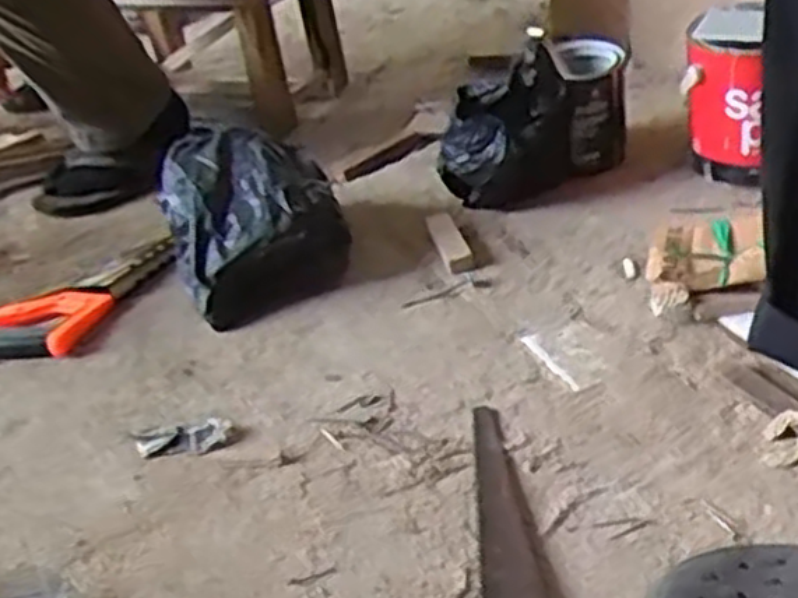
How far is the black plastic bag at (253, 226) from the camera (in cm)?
104.0
